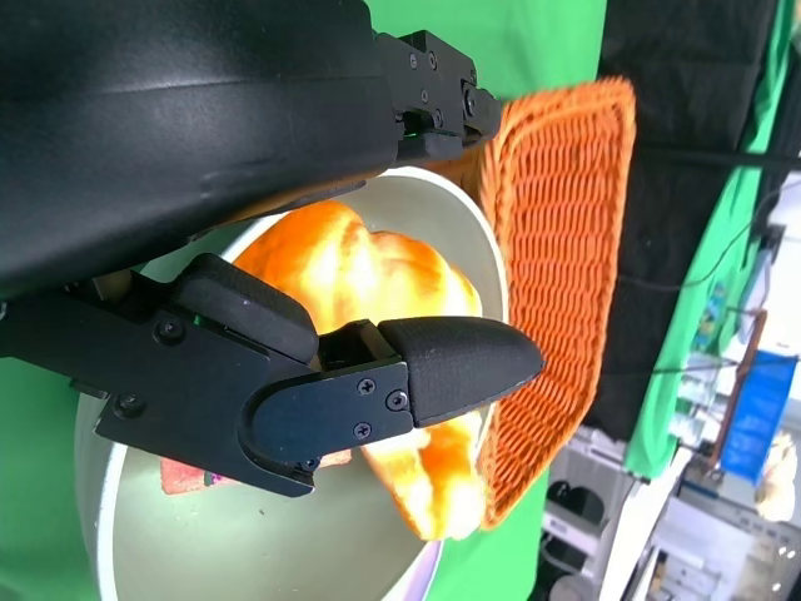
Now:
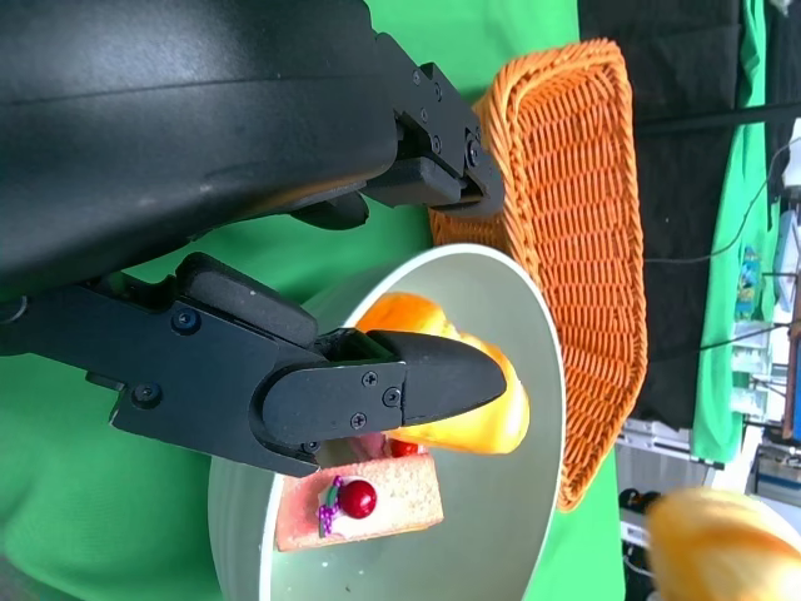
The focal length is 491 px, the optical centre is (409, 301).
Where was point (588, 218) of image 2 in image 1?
[568, 247]
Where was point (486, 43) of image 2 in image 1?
[501, 52]
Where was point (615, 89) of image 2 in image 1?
[619, 129]
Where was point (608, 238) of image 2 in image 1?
[583, 271]
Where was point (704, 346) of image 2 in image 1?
[656, 370]
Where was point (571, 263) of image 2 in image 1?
[542, 287]
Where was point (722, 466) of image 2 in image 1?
[648, 481]
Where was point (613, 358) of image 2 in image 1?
[564, 384]
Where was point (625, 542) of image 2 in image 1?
[545, 532]
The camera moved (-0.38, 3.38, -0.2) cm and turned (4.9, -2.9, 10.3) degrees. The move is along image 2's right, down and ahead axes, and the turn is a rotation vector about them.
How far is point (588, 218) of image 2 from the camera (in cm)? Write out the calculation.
In image 1: (568, 247)
Lens distortion: small
Without the rotation = (568, 247) rotated by (-4.9, 2.9, -10.3) degrees = (586, 258)
Parallax in y = 258 - 218 = 40 px
Pixels from centre = 258 - 301 = -43 px
Depth = (focal length * move down - pixels from centre * move ahead) / parallax = (491 * 3.38 - (-43) * (-0.2)) / 40 = (1659.58 - 8.6) / 40 = 1650.98 / 40 = 41.3 cm
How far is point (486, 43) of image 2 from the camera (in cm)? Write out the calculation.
In image 1: (501, 52)
Lens distortion: small
Without the rotation = (501, 52) rotated by (-4.9, 2.9, -10.3) degrees = (482, 87)
Parallax in y = 87 - 43 = 44 px
Pixels from centre = 87 - 301 = -214 px
Depth = (focal length * move down - pixels from centre * move ahead) / parallax = (491 * 3.38 - (-214) * (-0.2)) / 44 = (1659.58 - 42.8) / 44 = 1616.78 / 44 = 36.7 cm
